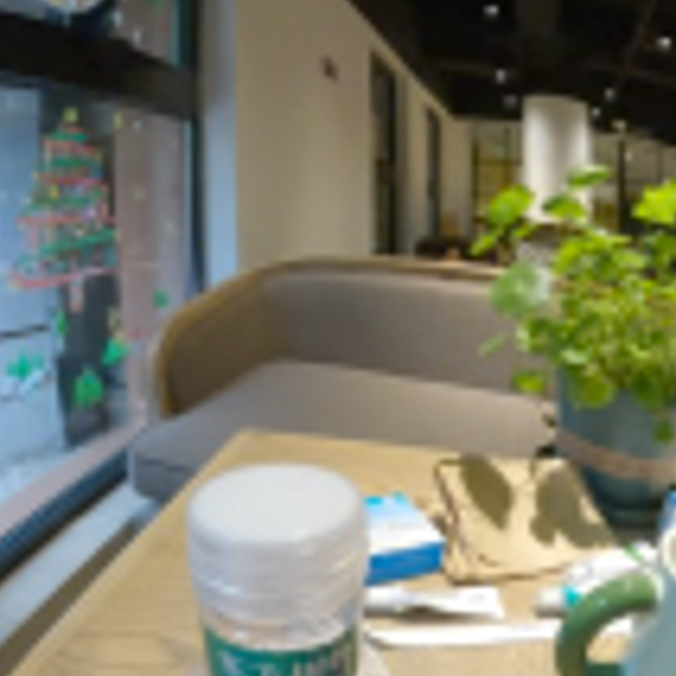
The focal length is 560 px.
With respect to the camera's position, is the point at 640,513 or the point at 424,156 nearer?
the point at 640,513

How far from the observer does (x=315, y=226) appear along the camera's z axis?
8.160ft

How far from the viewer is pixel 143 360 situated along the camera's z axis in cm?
149.3

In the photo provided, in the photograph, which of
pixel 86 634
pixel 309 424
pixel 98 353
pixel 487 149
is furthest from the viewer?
pixel 487 149

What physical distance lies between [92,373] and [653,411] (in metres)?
1.214

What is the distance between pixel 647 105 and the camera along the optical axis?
4.909 meters

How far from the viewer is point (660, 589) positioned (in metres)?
0.198

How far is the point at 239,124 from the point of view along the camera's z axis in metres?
1.697

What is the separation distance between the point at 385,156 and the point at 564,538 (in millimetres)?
4227

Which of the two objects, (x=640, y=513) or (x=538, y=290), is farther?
(x=640, y=513)

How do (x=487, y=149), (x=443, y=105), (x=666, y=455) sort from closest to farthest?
1. (x=666, y=455)
2. (x=443, y=105)
3. (x=487, y=149)

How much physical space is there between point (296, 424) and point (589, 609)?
2.929ft

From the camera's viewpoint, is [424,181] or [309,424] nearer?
[309,424]

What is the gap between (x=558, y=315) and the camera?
1.383ft

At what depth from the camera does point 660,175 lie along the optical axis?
5.263m

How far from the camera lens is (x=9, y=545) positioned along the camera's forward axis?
36.64 inches

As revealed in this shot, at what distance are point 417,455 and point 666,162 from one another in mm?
6302

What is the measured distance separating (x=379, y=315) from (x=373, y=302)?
3.7 cm

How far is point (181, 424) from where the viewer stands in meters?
1.091

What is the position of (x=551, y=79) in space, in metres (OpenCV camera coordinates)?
(2.068, -2.649, 4.701)

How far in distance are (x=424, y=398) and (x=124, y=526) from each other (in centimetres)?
73.4

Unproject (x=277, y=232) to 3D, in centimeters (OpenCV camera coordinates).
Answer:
(-21.6, -40.1, 206.2)

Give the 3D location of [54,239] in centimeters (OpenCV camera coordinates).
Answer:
(-60.3, -24.9, 110.3)
